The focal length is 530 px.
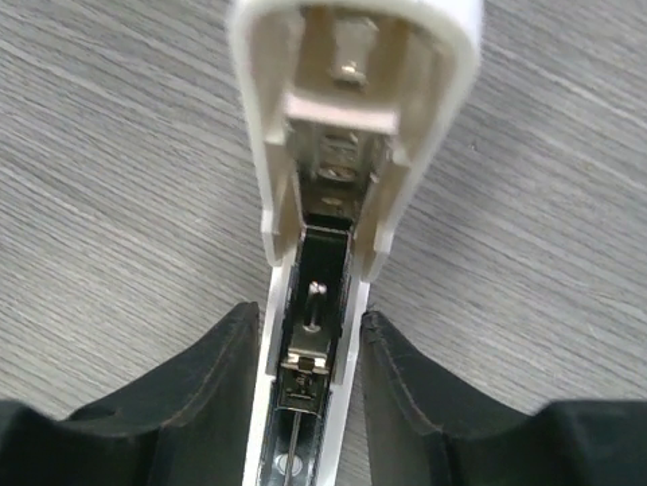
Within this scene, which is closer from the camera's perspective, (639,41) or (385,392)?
(385,392)

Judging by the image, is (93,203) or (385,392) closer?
(385,392)

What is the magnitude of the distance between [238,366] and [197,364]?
18 millimetres

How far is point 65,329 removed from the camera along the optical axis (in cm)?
17.1

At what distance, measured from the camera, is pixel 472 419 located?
7.3 cm

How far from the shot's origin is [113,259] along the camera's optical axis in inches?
6.65

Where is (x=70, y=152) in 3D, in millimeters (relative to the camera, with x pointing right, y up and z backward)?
(-81, 29, -167)

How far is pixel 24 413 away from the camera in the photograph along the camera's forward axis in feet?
0.13

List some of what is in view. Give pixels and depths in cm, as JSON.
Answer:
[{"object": "stapler", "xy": [349, 70], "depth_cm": 6.6}]

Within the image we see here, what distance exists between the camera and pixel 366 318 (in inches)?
5.35

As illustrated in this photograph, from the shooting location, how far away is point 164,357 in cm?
17.0

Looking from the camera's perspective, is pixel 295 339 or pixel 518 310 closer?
pixel 295 339

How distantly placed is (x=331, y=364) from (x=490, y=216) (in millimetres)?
70

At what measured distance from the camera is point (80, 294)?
0.557 feet

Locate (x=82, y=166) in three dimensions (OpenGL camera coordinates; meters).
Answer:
(-0.077, 0.024, -0.167)

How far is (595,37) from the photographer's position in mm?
161

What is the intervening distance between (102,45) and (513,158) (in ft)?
0.43

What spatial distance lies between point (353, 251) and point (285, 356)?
0.03 m
